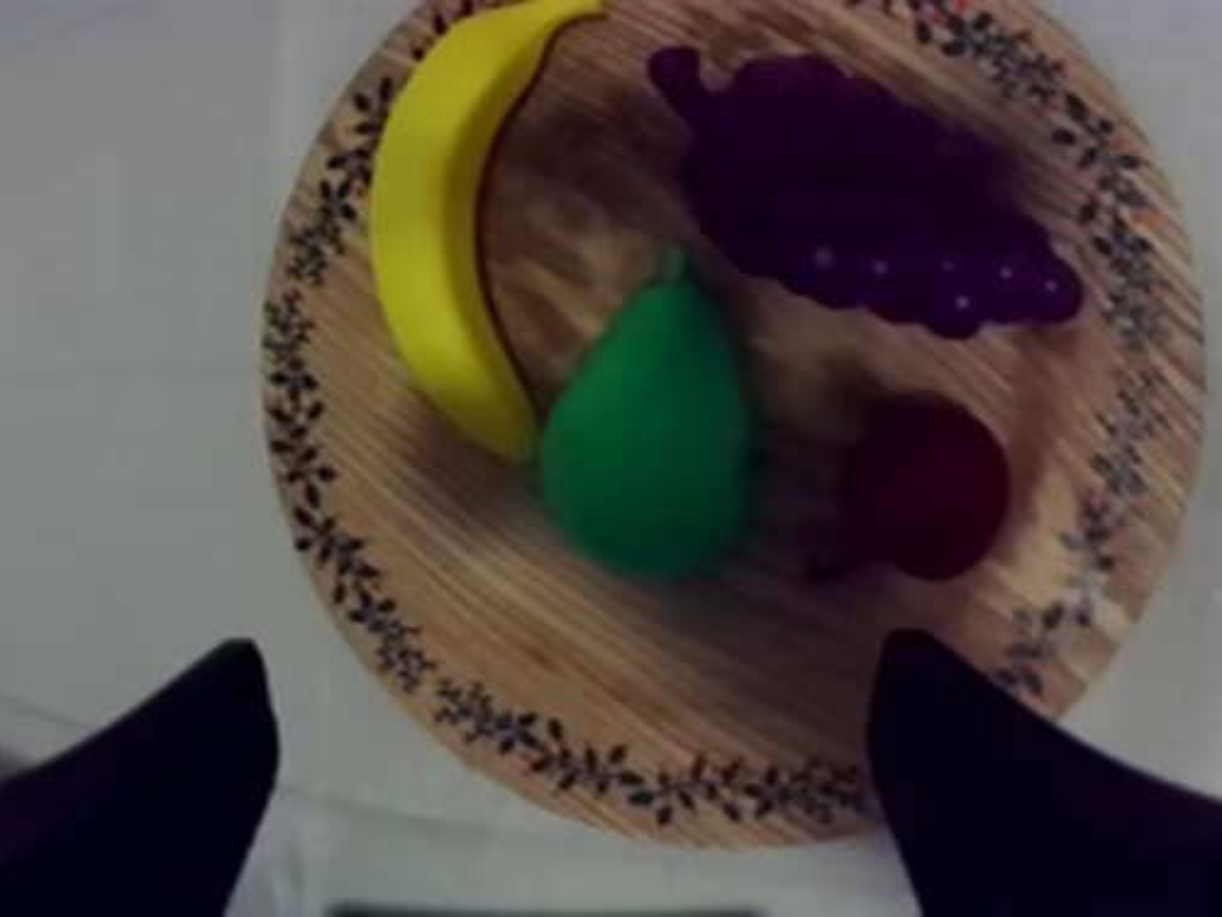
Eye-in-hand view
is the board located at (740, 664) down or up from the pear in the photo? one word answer Down
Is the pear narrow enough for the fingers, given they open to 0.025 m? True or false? False
